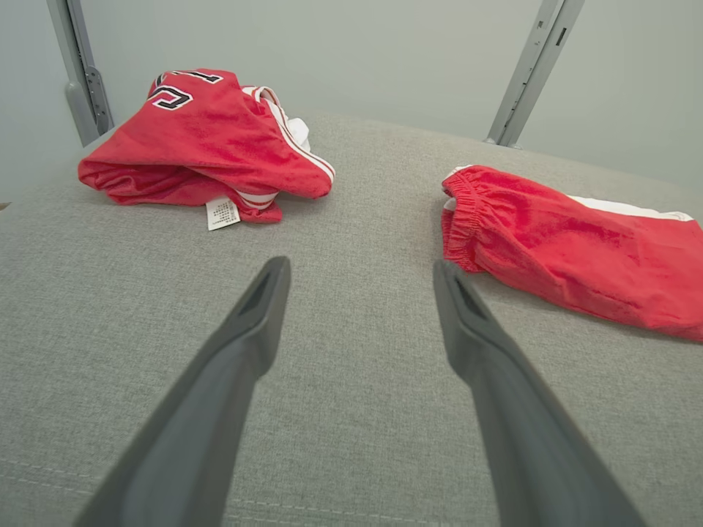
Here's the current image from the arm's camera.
Input: Depth of the shorts at [585, 248] from the viewer?
Options: 0.40 meters | 0.27 meters
Output: 0.27 meters
Input: Would you say the surface at [494, 386] or the jersey at [205, 142] is farther from the camera?
Options: the surface at [494, 386] | the jersey at [205, 142]
Output: the jersey at [205, 142]
Input: Give me the depth of the surface at [386, 38].
Options: 0.41 meters | 0.75 meters
Output: 0.75 meters
Input: between the surface at [518, 203] and the surface at [201, 320] which is further from camera
Options: the surface at [518, 203] | the surface at [201, 320]
Output: the surface at [518, 203]
Input: the depth at the surface at [684, 332]?
Options: 0.14 meters | 0.27 meters | 1.10 meters | 0.55 meters
Output: 0.27 meters
Input: quick q: the surface at [131, 396] farther from cam than the surface at [477, 260]?
Options: No | Yes
Output: No
